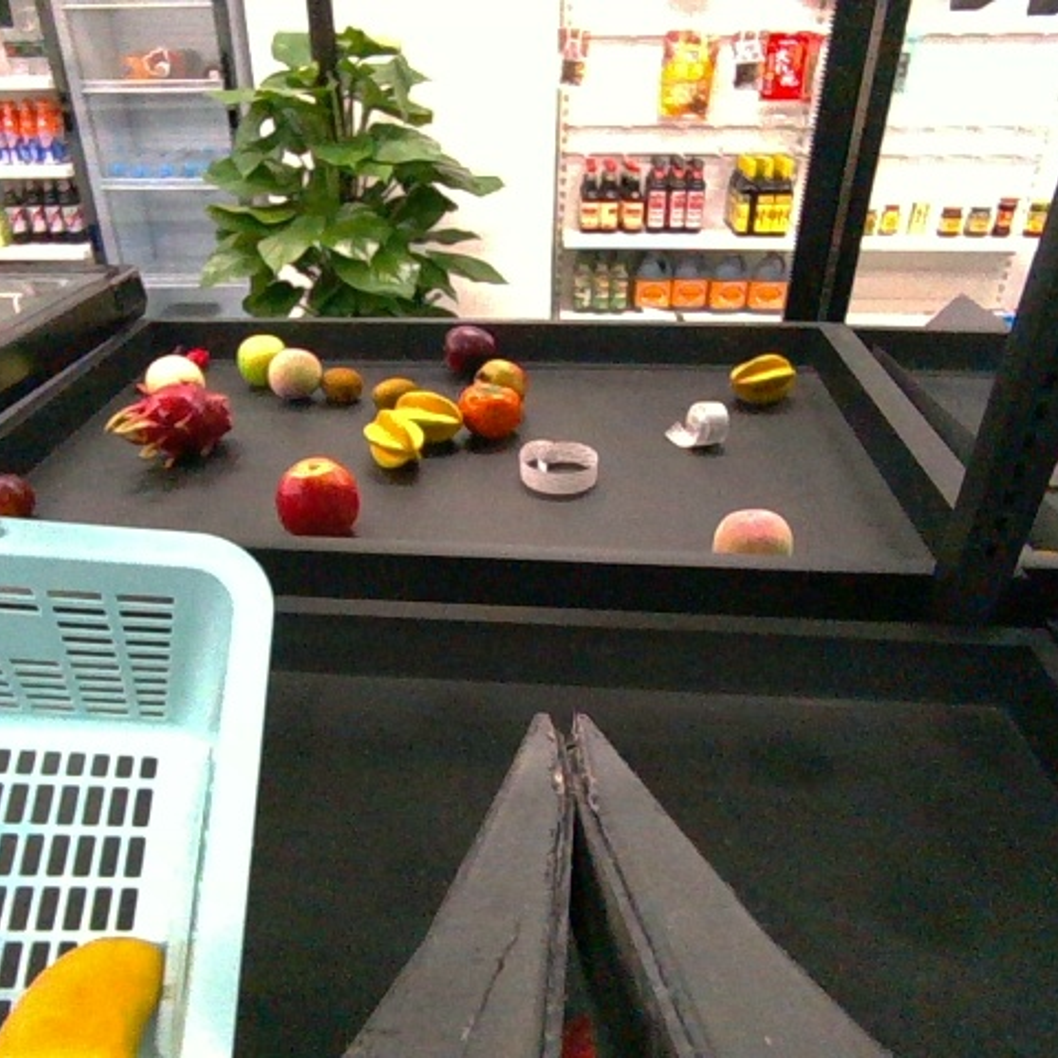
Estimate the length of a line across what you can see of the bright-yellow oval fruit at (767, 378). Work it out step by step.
True size ≈ 9.2 cm
Edge pixels: (737, 394), (793, 366)
Apparent size = √((793 - 737)² + (394 - 366)²) = 63 px
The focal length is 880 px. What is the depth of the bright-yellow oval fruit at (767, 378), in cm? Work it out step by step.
Depth = focal length × true size / apparent size = 880 × 9.2 / 63 = 128.5 cm
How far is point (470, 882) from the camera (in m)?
0.073
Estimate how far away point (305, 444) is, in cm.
125.7
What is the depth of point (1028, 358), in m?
0.668
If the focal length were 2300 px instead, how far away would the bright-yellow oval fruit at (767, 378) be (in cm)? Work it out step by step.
Depth = focal length × true size / apparent size = 2300 × 9.2 / 63 = 335.9 cm
